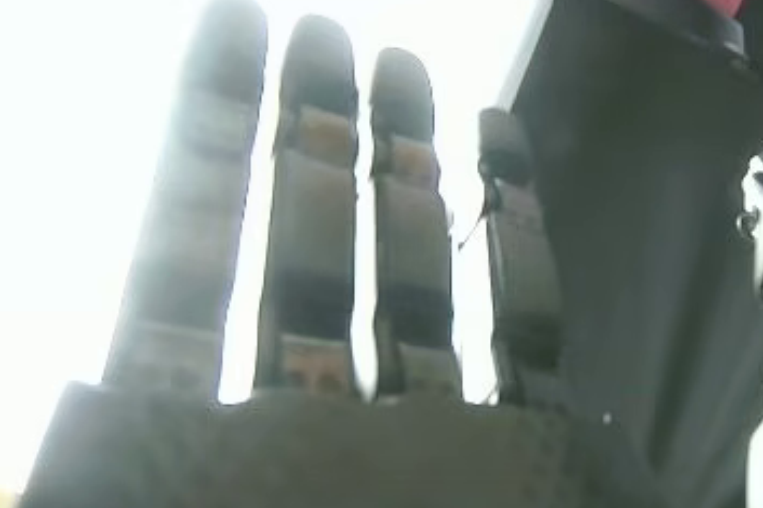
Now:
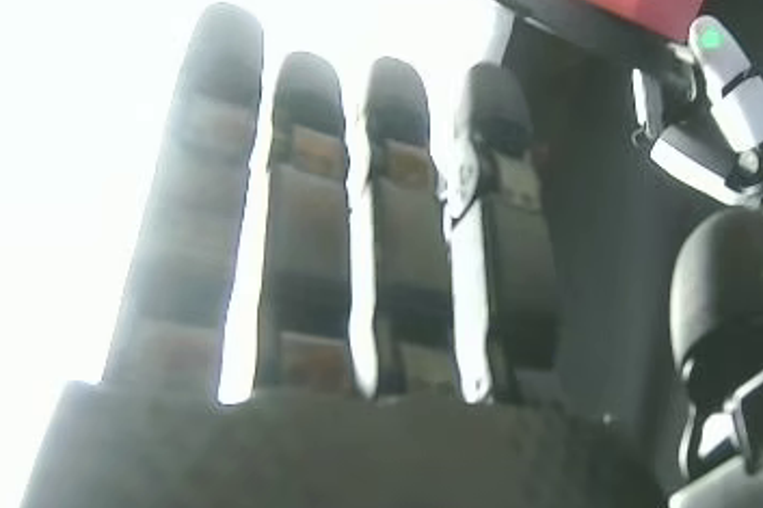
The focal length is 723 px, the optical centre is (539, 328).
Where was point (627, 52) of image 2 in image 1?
[682, 20]
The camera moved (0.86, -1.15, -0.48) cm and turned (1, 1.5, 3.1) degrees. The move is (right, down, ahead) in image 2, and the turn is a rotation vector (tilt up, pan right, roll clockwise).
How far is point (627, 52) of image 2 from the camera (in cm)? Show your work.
Match in image 1: (682, 20)
Lens distortion: small
With the camera's turn undone = (682, 20) rotated by (-1, -1.5, -3.1) degrees = (645, 29)
Shift in y = 29 - 52 = -23 px
Pixels from centre = 29 - 328 = -299 px
Depth = (focal length * move down - pixels from centre * move ahead) / shift = (723 * (-1.15) - (-299) * (-0.48)) / (-23) = (-831.45 - 143.52) / (-23) = -974.97 / (-23) = 42.4 cm
